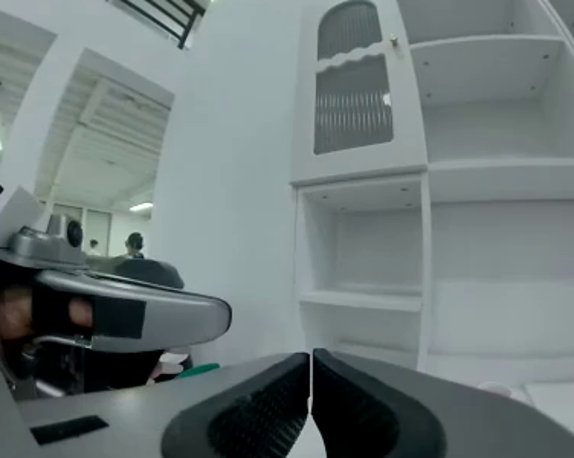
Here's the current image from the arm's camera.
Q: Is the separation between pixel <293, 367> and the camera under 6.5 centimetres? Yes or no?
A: No.
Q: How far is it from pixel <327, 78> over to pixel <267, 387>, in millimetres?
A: 689 millimetres.
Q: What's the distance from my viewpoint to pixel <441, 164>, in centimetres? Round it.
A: 39 centimetres.
